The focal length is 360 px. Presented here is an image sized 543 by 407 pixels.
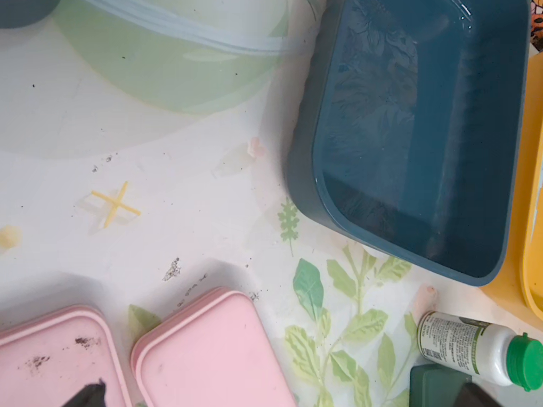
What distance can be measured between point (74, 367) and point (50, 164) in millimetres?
116

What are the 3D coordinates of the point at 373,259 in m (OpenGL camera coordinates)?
(0.103, -0.052, -0.354)

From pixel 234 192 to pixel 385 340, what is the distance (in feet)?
0.687

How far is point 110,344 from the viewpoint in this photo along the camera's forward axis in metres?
0.217

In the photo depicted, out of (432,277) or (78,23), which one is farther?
(432,277)

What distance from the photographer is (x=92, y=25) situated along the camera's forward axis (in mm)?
248

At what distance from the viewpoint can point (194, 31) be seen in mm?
282

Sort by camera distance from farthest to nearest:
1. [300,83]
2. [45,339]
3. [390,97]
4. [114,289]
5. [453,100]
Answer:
[453,100] > [390,97] > [300,83] > [114,289] > [45,339]

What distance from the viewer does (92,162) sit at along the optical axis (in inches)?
9.55

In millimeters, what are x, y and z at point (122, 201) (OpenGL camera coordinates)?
(-101, 1, -250)

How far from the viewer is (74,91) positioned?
0.240 metres

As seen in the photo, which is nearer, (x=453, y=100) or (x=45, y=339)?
(x=45, y=339)

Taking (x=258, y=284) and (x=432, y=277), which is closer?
(x=258, y=284)

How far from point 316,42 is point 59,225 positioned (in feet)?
0.843

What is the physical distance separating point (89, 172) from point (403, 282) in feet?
1.000

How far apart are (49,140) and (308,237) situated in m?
0.205

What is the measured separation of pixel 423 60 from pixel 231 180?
276 mm

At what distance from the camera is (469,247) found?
14.28 inches

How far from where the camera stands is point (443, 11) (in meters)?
0.431

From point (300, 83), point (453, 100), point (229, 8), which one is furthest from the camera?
point (453, 100)

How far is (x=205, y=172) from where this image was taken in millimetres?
279

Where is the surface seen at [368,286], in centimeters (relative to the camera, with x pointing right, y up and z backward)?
(9.6, -7.6, -34.8)

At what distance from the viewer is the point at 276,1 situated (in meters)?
0.320
